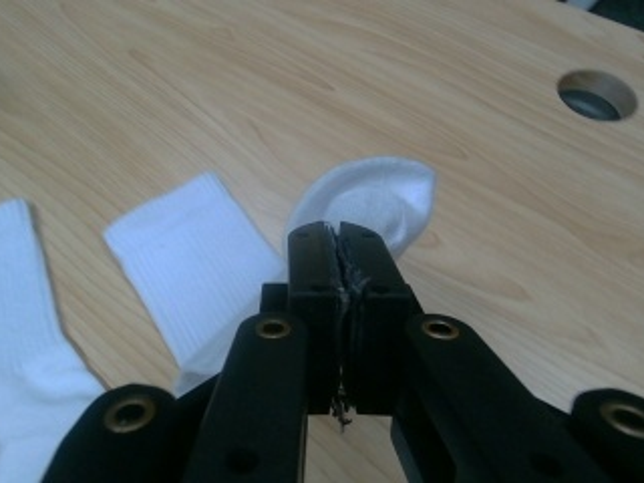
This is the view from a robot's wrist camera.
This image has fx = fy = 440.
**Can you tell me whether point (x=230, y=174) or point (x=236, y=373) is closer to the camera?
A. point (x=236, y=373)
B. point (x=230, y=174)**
A

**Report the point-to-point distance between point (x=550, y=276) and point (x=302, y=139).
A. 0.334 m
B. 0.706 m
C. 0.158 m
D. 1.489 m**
C

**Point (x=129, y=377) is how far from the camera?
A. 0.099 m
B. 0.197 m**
B

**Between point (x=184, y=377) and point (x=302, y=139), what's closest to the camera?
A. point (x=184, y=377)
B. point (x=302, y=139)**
A

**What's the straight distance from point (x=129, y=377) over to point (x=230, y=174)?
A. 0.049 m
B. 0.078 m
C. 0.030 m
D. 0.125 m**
D

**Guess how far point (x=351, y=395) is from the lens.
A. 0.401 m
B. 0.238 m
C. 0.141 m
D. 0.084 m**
D

